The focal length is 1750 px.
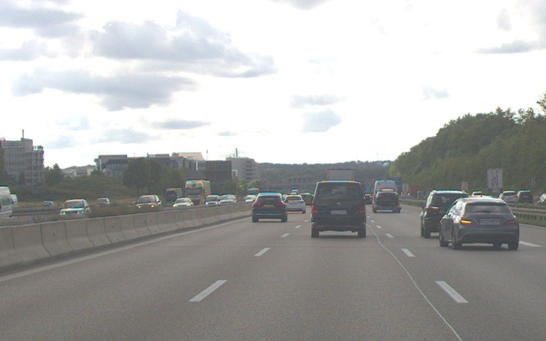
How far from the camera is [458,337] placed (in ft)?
59.7

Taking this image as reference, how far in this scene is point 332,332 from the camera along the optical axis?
18757mm

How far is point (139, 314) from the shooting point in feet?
71.0

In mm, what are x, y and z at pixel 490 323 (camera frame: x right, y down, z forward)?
(2492, 1743, 19972)

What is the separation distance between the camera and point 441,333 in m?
18.7

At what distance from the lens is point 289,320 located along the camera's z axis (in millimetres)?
20486

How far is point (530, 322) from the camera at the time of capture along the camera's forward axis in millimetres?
20264

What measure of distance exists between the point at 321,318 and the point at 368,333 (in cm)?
219

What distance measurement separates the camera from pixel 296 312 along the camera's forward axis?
21925mm

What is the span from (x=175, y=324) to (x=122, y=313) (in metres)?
2.11

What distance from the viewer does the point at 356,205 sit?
57678 millimetres

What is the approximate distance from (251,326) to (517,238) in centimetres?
2697

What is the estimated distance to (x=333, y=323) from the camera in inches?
784

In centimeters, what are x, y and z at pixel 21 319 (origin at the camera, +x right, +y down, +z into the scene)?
(-296, 175, 2069)

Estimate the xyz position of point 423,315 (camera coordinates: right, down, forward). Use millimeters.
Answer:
(1827, 1757, 21277)
